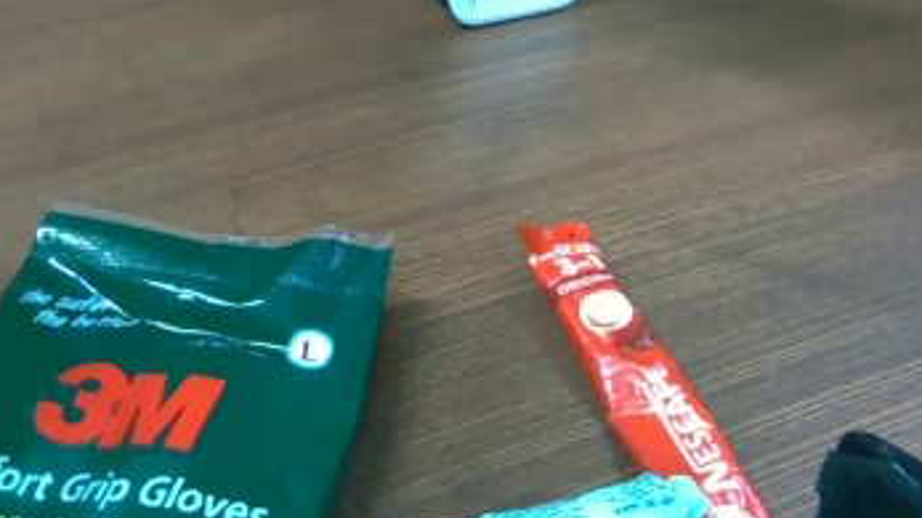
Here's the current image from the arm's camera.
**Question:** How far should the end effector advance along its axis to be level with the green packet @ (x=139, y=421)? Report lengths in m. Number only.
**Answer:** 0.130

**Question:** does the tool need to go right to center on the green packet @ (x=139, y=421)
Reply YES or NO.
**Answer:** NO

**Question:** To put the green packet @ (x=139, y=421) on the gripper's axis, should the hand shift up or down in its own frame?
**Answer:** down

